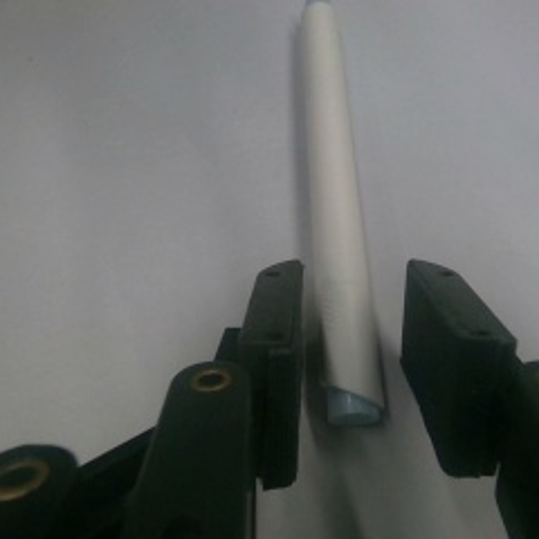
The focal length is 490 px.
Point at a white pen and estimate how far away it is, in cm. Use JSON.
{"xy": [342, 277], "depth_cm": 11.2}
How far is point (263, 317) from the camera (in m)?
0.077
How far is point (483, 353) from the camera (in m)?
0.070
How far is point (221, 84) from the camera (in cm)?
16.1
